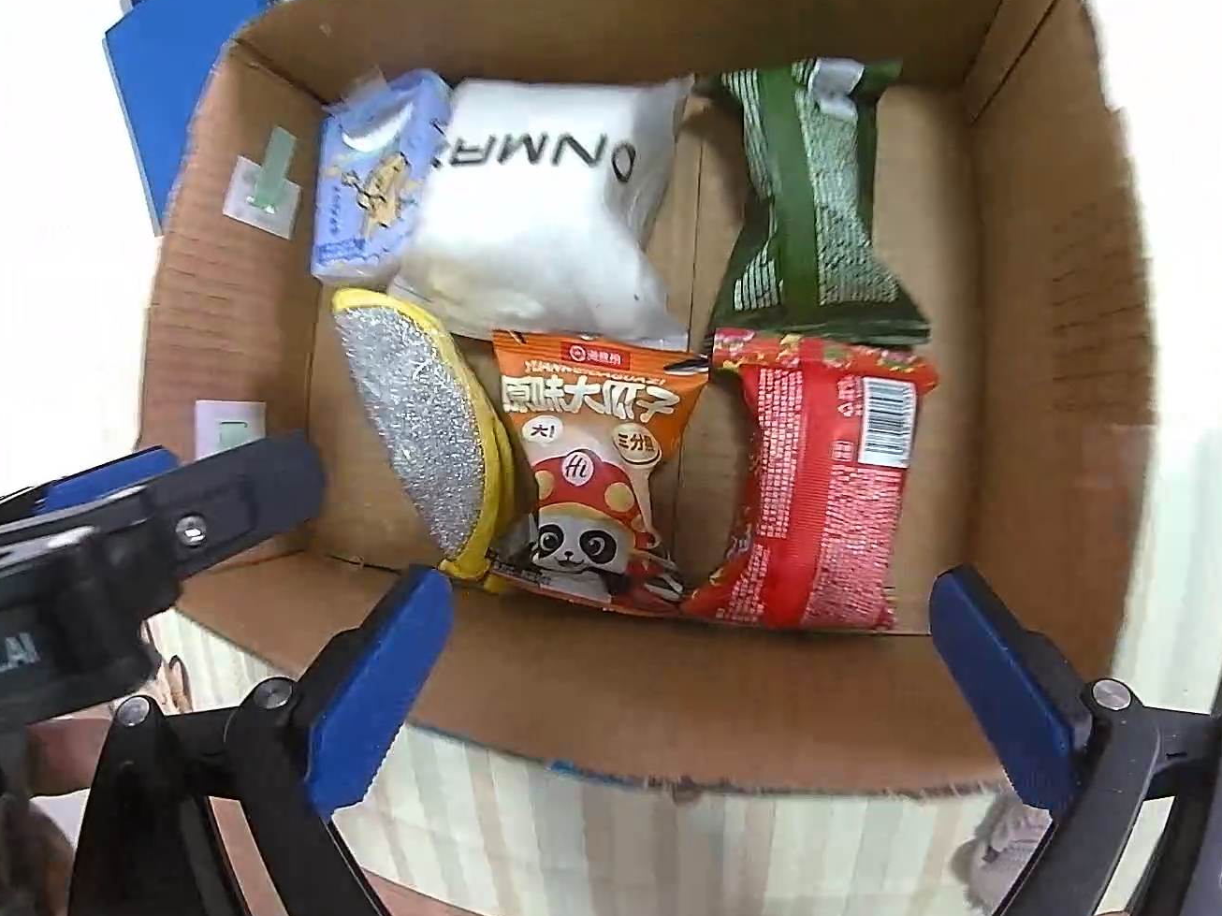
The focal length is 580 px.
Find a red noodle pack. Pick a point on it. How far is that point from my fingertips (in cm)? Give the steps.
Where the fingertips would meet: pixel (694, 562), depth ≈ 12.9 cm
Red noodle pack: pixel (816, 490), depth ≈ 18.1 cm
Forward = object depth − fingertip depth = 18.1 − 12.9 = 5.2 cm
Right of the fingertips ≈ 3.9 cm
Down from the fingertips ≈ -0.8 cm
Straight-line distance = √(forward² + right² + down²) = √(5.2² + 3.9² + (-0.8)²) = 6.5 cm
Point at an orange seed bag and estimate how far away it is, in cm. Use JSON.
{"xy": [591, 462], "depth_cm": 19.4}
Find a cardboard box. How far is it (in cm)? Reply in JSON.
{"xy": [1050, 294], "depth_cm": 15.2}
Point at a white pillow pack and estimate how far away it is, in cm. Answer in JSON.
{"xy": [535, 219], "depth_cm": 18.1}
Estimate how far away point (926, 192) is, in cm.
21.3
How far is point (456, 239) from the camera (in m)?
0.187
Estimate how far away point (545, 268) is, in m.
0.186
